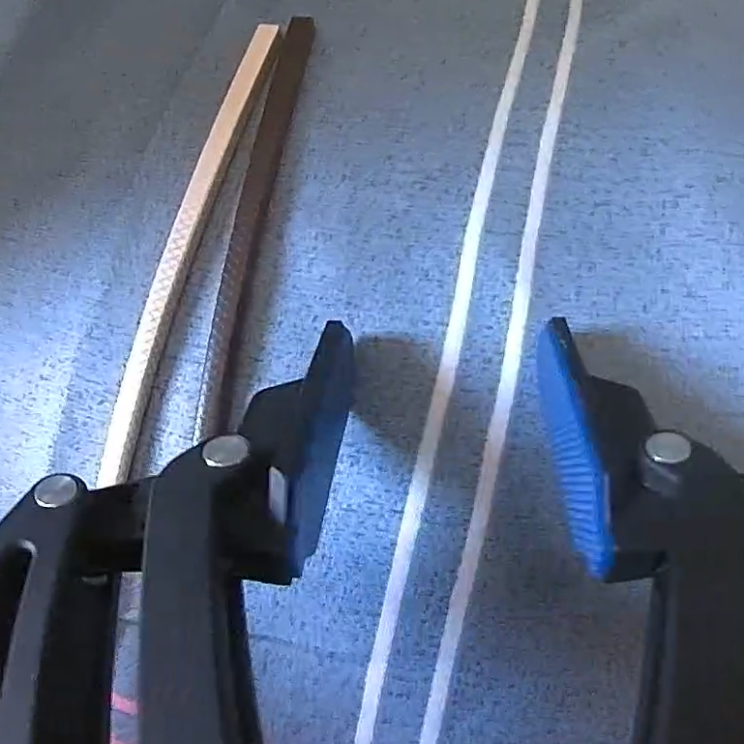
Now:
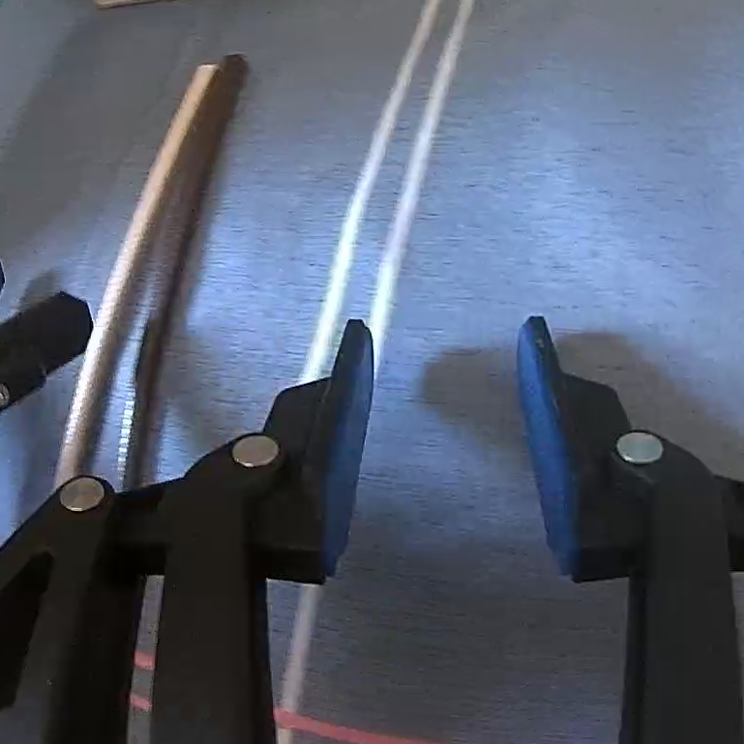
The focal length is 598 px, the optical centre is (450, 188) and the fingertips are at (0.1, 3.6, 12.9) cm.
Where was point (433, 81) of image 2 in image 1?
[551, 84]
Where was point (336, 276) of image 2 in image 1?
[460, 296]
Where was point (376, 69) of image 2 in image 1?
[473, 59]
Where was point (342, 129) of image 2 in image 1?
[441, 123]
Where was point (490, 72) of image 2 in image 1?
[609, 83]
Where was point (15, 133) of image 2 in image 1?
out of view
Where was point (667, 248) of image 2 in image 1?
out of view
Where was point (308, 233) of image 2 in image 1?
[417, 243]
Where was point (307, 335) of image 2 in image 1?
[428, 362]
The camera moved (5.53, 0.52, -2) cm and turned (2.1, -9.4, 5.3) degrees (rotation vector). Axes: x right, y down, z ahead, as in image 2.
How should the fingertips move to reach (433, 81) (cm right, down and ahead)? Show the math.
Same point in image 1: (551, 84)
Lens distortion: small
With the camera's turn undone = (551, 84) rotated by (-2.1, 9.4, -5.3) degrees = (645, 89)
Parallax in x = 645 - 433 = 212 px
Pixels from centre = 645 - 450 = 195 px
Depth = (focal length × move right - pixels from centre × move ahead) / parallax = (598 × 5.53 - 195 × (-2)) / 212 = (3306.94 - (-390)) / 212 = 3696.94 / 212 = 17.4 cm
Right of the camera = (x - centre x) × depth / focal length = (433 - 450) × 17.4 / 598 = -0.5 cm
Down from the camera = (y - centre y) × depth / focal length = (81 - 188) × 17.4 / 598 = -3.1 cm
From the fingertips = (right, down, depth) - fingertips = (-0.5, -3.1, 17.4) - (0.1, 3.6, 12.9) = (-0.6, -6.7, 4.5) cm
Between the fingers? no
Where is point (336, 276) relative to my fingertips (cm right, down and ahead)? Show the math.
Same point in image 1: (460, 296)
Lens distortion: small
With the camera's turn undone = (460, 296) rotated by (-2.1, 9.4, -5.3) degrees = (571, 315)
Parallax in x = 571 - 336 = 235 px
Pixels from centre = 571 - 450 = 121 px
Depth = (focal length × move right - pixels from centre × move ahead) / parallax = (598 × 5.53 - 121 × (-2)) / 235 = (3306.94 - (-242)) / 235 = 3548.94 / 235 = 15.1 cm
Right of the camera = (x - centre x) × depth / focal length = (336 - 450) × 15.1 / 598 = -2.9 cm
Down from the camera = (y - centre y) × depth / focal length = (276 - 188) × 15.1 / 598 = 2.2 cm
From the fingertips = (right, down, depth) - fingertips = (-2.9, 2.2, 15.1) - (0.1, 3.6, 12.9) = (-3.0, -1.4, 2.2) cm
Between the fingers? no
